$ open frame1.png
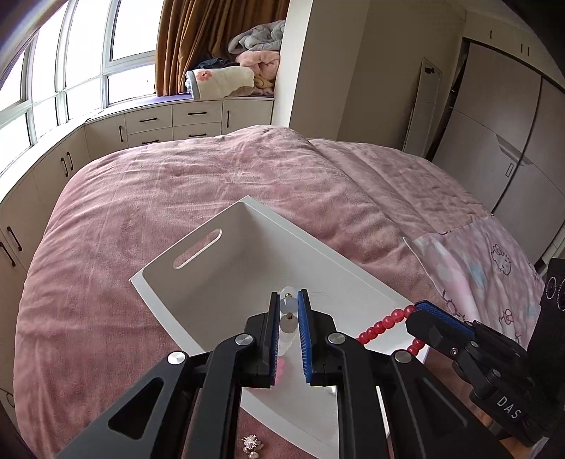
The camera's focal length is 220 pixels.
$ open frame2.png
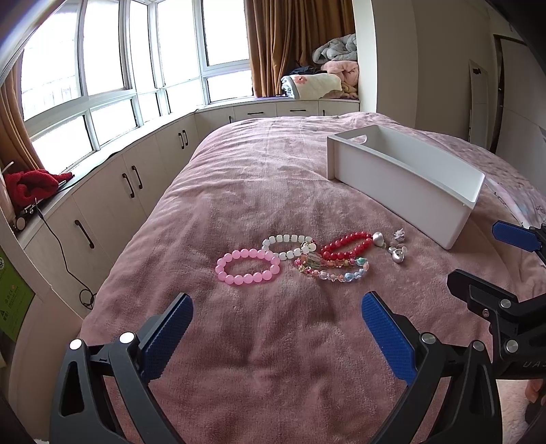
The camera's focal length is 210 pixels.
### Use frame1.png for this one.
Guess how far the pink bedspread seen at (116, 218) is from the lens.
Its depth is about 338 millimetres.

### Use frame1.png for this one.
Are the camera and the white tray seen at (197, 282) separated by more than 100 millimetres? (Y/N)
Y.

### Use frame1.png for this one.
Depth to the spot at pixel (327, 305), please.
286 millimetres.

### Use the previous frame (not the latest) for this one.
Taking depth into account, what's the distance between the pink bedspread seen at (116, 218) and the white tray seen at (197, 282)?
That's roughly 246 millimetres.

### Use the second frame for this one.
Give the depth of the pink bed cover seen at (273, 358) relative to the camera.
Estimated at 180 millimetres.

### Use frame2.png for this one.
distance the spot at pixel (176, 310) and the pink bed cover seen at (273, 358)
The distance is about 130 millimetres.

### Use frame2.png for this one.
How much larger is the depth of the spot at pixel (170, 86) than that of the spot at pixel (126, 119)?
Estimated 391 millimetres.

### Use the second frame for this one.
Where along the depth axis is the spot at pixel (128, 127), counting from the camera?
I'd estimate 1432 millimetres.

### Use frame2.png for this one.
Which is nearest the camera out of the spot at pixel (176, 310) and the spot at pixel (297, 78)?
The spot at pixel (176, 310).

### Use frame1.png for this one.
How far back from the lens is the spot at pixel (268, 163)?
The camera is 502 millimetres from the spot at pixel (268, 163).

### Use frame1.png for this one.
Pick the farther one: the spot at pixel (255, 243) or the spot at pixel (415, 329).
The spot at pixel (255, 243) lies farther out.

